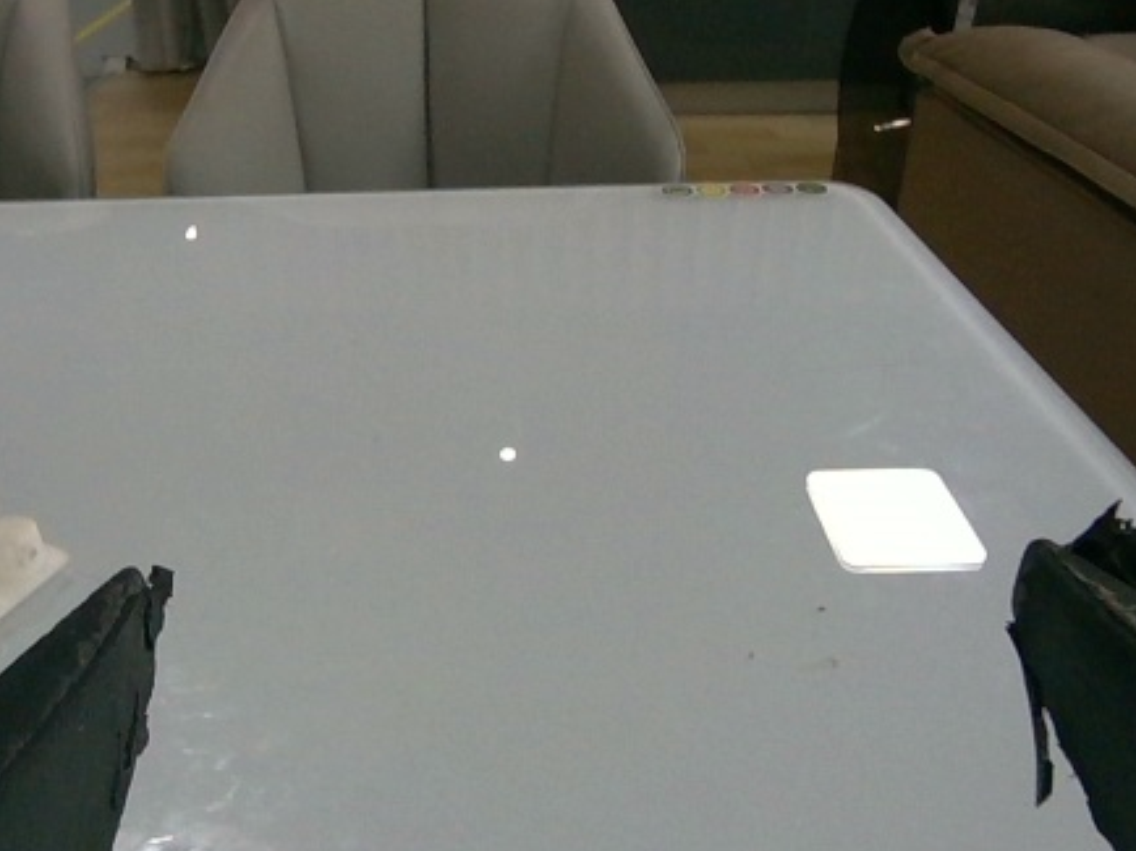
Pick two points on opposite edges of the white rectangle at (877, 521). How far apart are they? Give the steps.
Physical size ≈ 7.3 cm
Edges: (820, 521), (967, 521)
Apparent size = 967 - 820 = 147 px
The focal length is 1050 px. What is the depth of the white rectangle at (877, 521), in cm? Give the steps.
Depth = focal length × physical size / apparent size = 1050 × 7.3 / 147 = 52.1 cm
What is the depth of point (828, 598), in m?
0.468
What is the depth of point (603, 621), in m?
0.457
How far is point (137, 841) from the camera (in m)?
0.365
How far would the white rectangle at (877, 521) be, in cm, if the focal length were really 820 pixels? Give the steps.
Depth = focal length × physical size / apparent size = 820 × 7.3 / 147 = 40.7 cm
